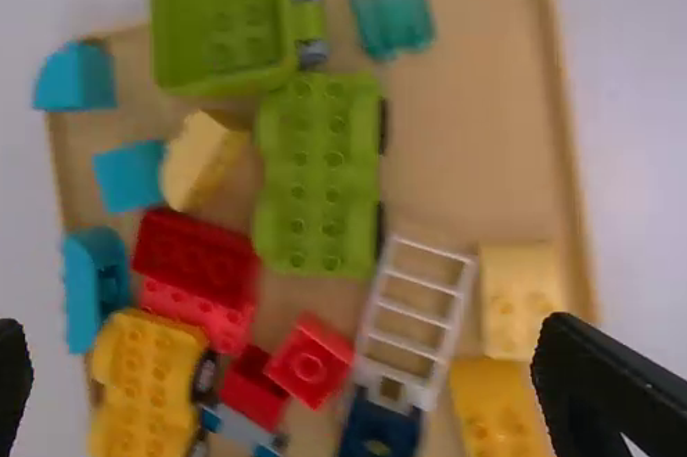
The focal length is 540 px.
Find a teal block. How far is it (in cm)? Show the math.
Position in the image: (394, 11)
Edges: (356, 23), (428, 4)
Span in pixels = sqrt((428 - 356)^2 + (23 - 4)^2) = 74 px
True span: about 3.4 cm
Distance from the camera = focal length * true span / span in pixels = 540 * 3.4 / 74 = 24.8 cm
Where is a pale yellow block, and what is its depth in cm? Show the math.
Position in the image: (201, 161)
Edges: (174, 209), (219, 125)
Span in pixels = sqrt((219 - 174)^2 + (209 - 125)^2) = 95 px
True span: about 4.8 cm
Distance from the camera = focal length * true span / span in pixels = 540 * 4.8 / 95 = 27.3 cm
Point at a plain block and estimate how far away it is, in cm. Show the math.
Position in the image: (521, 298)
Edges: (522, 246), (526, 362)
Span in pixels = sqrt((526 - 522)^2 + (362 - 246)^2) = 116 px
True span: about 5.0 cm
Distance from the camera = focal length * true span / span in pixels = 540 * 5.0 / 116 = 23.3 cm
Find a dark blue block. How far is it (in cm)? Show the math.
Position in the image: (378, 441)
Edges: (344, 430), (416, 450)
Span in pixels = sqrt((416 - 344)^2 + (450 - 430)^2) = 75 px
True span: about 3.0 cm
Distance from the camera = focal length * true span / span in pixels = 540 * 3.0 / 75 = 21.6 cm
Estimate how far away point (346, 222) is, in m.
0.247
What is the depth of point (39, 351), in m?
0.339
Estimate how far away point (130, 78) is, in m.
0.304
